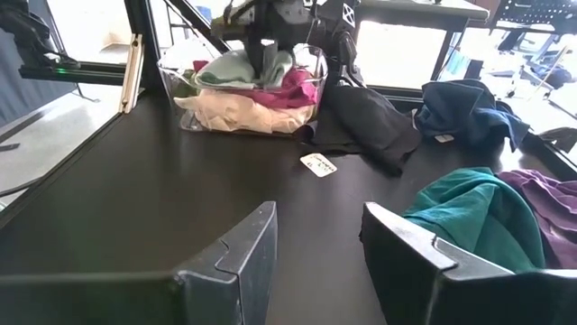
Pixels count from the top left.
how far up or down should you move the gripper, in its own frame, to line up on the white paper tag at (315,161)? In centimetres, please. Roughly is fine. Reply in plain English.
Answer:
The TCP, moving up or down in the gripper frame to center on the white paper tag at (315,161), needs to go 10 cm down.
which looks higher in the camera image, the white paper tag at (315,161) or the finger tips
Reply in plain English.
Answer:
In the camera image, the white paper tag at (315,161) appears higher than the finger tips.
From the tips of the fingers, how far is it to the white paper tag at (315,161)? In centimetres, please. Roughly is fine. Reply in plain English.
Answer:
Measured from the fingertips, the white paper tag at (315,161) is 34 cm away.
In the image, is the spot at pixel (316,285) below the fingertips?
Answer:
Yes.
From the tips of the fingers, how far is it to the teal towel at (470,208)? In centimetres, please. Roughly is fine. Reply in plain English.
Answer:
Measured from the fingertips, the teal towel at (470,208) is 25 cm away.
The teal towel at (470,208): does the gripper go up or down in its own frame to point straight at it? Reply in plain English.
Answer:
In the tool frame, the vertical direction toward the teal towel at (470,208) is down.
